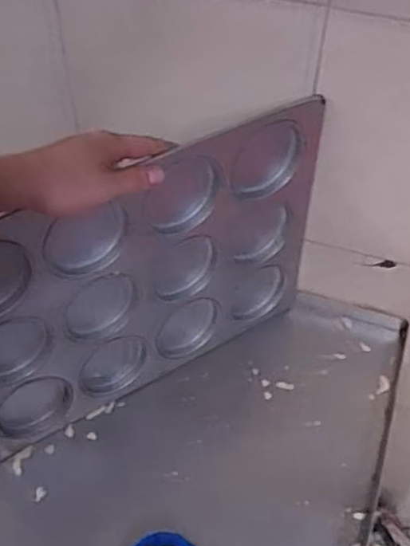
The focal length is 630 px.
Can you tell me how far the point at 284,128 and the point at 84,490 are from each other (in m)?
0.470

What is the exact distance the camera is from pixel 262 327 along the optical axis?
88.9 cm

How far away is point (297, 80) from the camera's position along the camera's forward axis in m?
0.696

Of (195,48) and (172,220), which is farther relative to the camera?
(195,48)

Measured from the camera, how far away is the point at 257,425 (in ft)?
2.577

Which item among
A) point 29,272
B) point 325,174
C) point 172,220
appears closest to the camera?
point 29,272

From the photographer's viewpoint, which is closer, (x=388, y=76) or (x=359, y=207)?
(x=388, y=76)

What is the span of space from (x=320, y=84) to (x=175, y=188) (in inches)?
7.47

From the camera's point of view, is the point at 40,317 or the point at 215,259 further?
the point at 215,259

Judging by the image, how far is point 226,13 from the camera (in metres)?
0.676

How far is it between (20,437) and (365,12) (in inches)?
23.45

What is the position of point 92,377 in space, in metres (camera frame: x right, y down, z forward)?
(-0.139, 0.130, 0.772)

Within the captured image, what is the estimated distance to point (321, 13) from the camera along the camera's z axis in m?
0.629

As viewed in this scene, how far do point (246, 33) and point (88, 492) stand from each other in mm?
544

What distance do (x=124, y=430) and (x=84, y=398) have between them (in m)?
0.064

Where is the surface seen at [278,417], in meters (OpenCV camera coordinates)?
(0.094, 0.183, 0.794)

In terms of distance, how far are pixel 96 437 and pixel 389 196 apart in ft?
1.484

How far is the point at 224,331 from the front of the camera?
33.40 inches

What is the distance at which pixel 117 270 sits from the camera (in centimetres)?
66.9

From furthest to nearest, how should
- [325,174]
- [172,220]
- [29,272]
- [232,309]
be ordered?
[232,309] > [325,174] > [172,220] > [29,272]

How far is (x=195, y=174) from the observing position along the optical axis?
0.638 m

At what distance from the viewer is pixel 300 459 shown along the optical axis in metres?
0.751

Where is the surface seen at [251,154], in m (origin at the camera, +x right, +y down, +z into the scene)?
(0.048, -0.122, 0.667)
